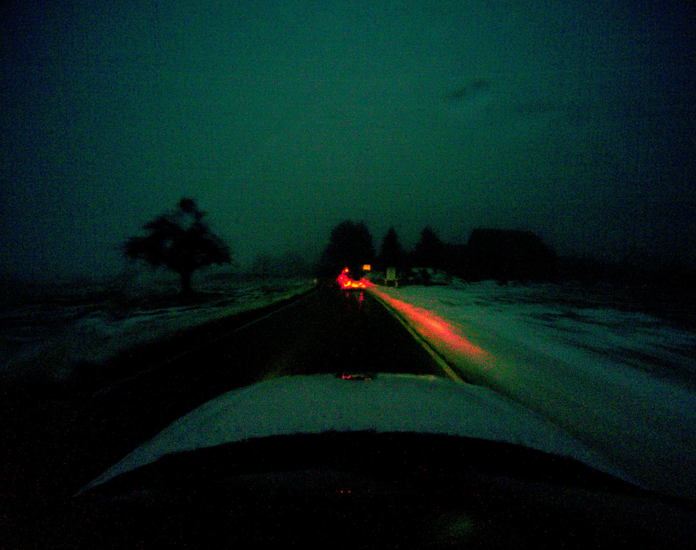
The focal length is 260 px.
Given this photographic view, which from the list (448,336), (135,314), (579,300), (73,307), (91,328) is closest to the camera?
(448,336)

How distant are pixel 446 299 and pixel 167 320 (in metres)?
14.8

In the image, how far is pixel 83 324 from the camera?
917cm

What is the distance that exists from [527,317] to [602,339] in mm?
2696

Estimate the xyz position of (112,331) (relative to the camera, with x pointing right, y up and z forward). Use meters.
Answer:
(-7.16, -1.70, 7.75)

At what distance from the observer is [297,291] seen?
22283 mm

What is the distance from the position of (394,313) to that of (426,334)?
3.68m

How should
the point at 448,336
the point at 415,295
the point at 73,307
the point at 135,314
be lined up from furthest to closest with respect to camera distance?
the point at 415,295
the point at 73,307
the point at 135,314
the point at 448,336

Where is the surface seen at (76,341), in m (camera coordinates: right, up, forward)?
(-6.94, -1.68, 6.54)

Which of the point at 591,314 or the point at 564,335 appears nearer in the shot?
the point at 564,335

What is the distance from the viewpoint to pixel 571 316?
8.60m

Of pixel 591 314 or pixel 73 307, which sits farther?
pixel 73 307

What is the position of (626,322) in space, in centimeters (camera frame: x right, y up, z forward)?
(803, -142, 763)

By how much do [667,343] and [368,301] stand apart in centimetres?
2942

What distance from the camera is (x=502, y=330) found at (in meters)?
6.82

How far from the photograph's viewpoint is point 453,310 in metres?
10.8

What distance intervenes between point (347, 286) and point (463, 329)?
18006 millimetres

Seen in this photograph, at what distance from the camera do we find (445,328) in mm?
6415

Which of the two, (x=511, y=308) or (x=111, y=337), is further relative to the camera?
(x=511, y=308)

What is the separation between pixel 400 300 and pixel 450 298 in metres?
5.09

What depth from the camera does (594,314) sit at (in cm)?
891

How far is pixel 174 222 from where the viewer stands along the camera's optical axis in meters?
16.9

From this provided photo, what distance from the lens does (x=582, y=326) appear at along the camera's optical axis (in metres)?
7.27
